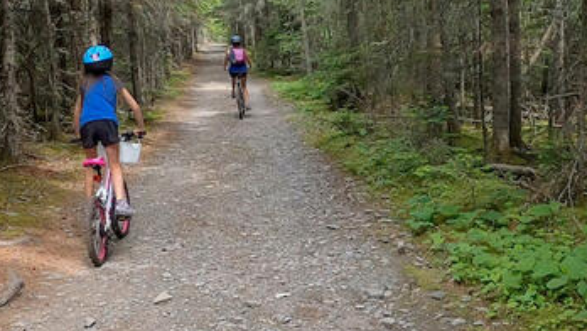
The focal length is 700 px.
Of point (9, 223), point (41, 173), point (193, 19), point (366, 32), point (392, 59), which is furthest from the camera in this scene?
point (193, 19)

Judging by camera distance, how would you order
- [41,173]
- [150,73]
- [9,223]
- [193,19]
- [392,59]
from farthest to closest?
[193,19]
[150,73]
[392,59]
[41,173]
[9,223]

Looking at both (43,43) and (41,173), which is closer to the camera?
(41,173)

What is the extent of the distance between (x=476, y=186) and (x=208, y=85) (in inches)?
1210

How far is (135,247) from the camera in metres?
8.24

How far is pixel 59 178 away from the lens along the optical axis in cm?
1241

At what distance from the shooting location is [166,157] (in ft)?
48.5

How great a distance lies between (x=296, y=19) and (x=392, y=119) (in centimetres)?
2446

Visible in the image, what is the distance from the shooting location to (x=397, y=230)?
857cm

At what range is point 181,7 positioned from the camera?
2588 cm

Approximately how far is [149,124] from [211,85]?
18.7 meters

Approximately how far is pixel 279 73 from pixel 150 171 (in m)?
32.1

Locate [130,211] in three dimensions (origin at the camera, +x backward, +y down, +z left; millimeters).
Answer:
(-7997, 542, 1903)

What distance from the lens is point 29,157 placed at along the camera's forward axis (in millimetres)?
13455

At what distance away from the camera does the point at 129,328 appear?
5.79m

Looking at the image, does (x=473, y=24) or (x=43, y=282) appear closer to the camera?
(x=43, y=282)

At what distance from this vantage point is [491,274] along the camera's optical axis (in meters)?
6.44

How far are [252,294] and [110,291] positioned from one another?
142 cm

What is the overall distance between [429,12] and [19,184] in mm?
8894

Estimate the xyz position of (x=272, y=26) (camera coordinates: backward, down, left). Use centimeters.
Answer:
(-4573, -891, 149)

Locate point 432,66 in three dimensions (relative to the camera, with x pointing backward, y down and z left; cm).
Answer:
(-1514, -201, -277)

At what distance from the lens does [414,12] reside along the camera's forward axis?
15363mm

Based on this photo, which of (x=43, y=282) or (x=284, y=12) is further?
(x=284, y=12)
